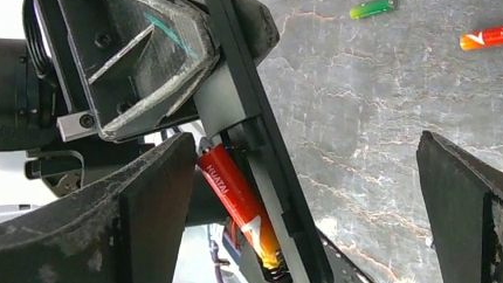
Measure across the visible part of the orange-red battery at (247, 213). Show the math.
Real size ≈ 4.3 cm
Edges: (207, 151), (281, 264)
Apparent size = sqrt((281 - 207)^2 + (264 - 151)^2) = 135 px
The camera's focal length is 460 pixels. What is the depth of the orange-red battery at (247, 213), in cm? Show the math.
Depth = focal length * real size / apparent size = 460 * 4.3 / 135 = 14.7 cm
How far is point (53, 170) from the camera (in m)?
0.290
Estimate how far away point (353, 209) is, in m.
0.368
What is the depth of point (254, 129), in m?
0.140
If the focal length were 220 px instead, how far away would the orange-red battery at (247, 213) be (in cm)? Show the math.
Depth = focal length * real size / apparent size = 220 * 4.3 / 135 = 7.0 cm
